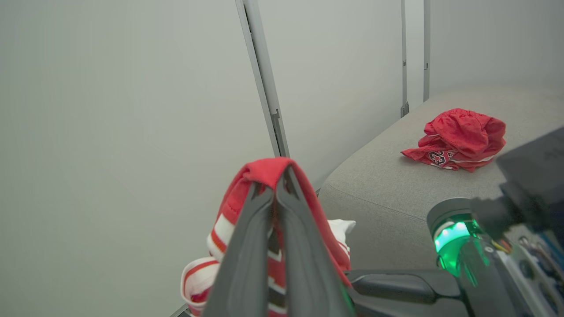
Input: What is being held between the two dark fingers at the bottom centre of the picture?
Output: It is a piece of striped fabric, possibly a garment.
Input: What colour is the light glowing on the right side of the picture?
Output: The glowing light is green.
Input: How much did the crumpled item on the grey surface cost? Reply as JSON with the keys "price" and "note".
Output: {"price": null, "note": "The photo doesn't show what it cost, so I can't tell."}
Input: So how far away from us is the spot at pixel (218, 53) in this picture? Answer in centimetres.
Output: 59.5 cm
Input: What is the depth separation between the spot @ (387, 185) and the spot at pixel (461, 17), the farther of the two? Answer in centimetres.
Output: 58.0 cm
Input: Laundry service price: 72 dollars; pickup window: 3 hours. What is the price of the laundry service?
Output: The laundry service costs 72 dollars.
Input: How much more distant from the viewpoint is the spot at pixel (265, 139) than the spot at pixel (211, 212)? Answer in centimetres.
Output: 10.3 cm
